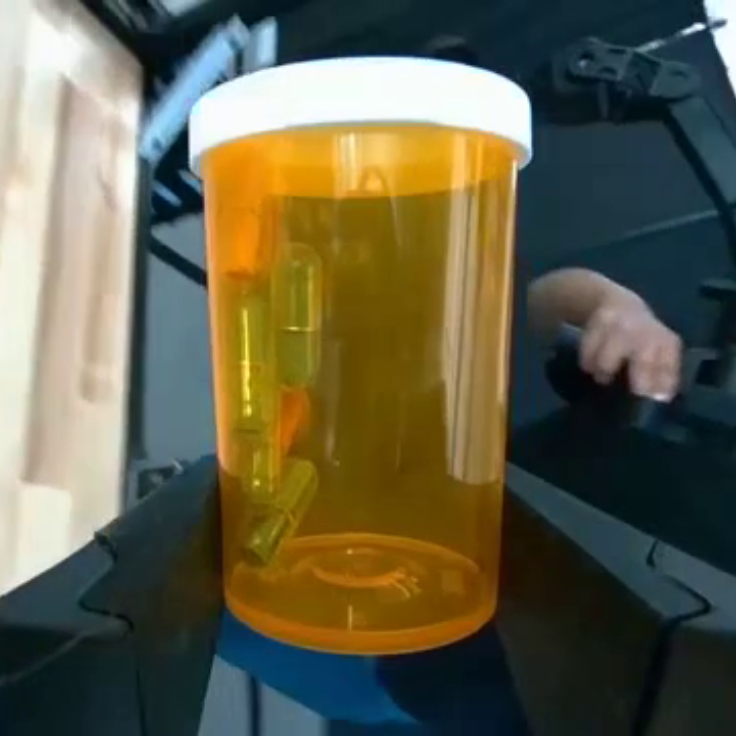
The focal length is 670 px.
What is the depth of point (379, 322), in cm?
8.2
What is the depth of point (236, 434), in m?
0.09
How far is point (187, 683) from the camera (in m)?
0.08
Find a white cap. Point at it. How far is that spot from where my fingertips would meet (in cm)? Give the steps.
Where the fingertips would meet: pixel (364, 489), depth ≈ 11.0 cm
White cap: pixel (360, 99), depth ≈ 7.7 cm
Ahead = object depth - fingertip depth = 7.7 - 11.0 = -3.3 cm
Right of the fingertips ≈ -0.3 cm
Down from the fingertips ≈ -5.1 cm
Distance = √(ahead² + right² + down²) = √((-3.3)² + (-0.3)² + (-5.1)²) = 6.1 cm
